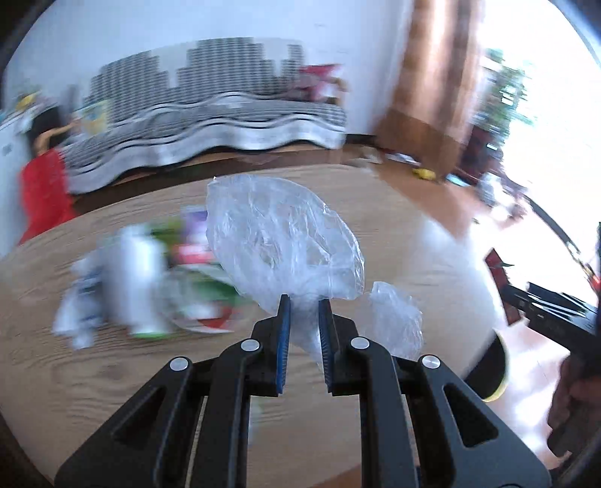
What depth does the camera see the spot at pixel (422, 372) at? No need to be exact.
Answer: 6 cm
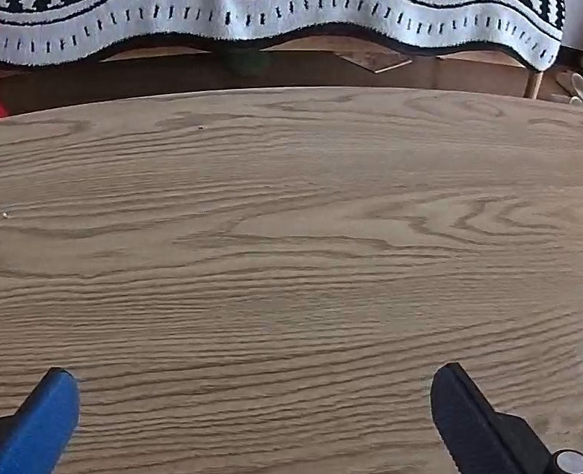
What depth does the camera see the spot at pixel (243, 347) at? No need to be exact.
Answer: 24 cm
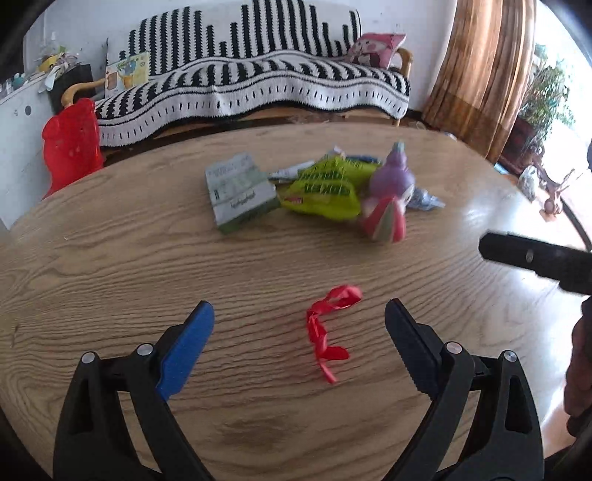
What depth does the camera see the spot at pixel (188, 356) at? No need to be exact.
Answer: 8 cm
